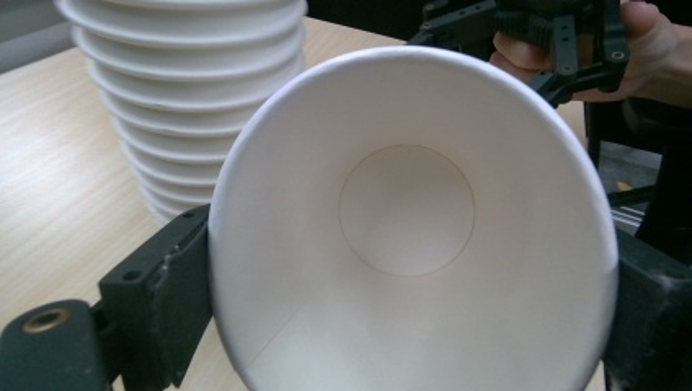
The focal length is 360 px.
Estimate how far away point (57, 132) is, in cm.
32.1
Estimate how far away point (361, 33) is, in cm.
53.4
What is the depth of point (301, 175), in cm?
8.9
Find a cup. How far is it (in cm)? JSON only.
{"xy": [408, 196], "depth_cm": 10.1}
